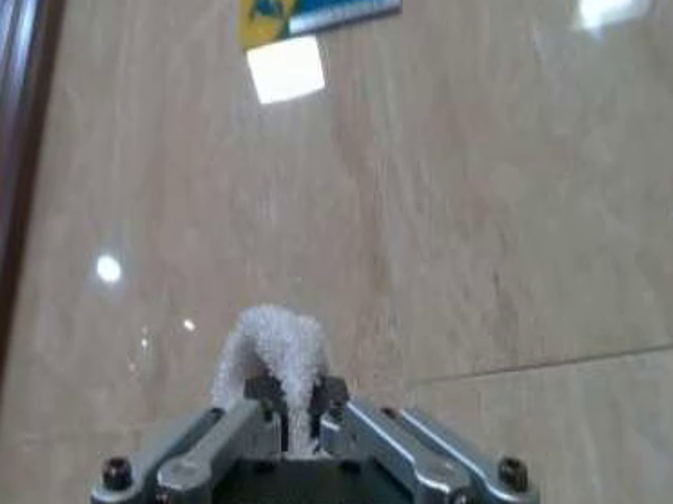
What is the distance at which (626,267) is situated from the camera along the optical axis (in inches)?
13.92

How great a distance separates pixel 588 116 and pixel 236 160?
0.23 m

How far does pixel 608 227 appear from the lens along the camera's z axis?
0.36m

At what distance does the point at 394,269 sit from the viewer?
1.208 feet

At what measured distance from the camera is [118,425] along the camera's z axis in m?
0.35

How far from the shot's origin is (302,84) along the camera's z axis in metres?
0.43

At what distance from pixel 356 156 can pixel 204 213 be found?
108mm

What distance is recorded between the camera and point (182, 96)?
444 mm

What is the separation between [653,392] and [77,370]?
0.33 m

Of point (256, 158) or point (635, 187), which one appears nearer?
point (635, 187)

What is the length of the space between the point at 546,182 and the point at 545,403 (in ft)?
0.34

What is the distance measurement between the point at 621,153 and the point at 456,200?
100mm

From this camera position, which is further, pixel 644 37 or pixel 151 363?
pixel 644 37

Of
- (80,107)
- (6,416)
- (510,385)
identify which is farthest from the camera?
(80,107)

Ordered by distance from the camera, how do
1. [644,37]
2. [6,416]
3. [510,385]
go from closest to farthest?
[510,385], [6,416], [644,37]

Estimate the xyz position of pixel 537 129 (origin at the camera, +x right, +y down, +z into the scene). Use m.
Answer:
(0.126, -0.059, 0.392)

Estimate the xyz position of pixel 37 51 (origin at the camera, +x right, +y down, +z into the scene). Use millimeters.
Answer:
(-250, -125, 457)

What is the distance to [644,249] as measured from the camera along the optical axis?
0.36 metres

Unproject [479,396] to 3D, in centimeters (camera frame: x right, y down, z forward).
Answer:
(7.5, 5.8, 33.5)

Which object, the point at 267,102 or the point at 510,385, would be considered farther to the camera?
the point at 267,102

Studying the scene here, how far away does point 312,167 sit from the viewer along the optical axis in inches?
15.87

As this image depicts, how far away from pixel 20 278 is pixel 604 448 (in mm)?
373

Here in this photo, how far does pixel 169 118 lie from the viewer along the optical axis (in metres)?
0.44
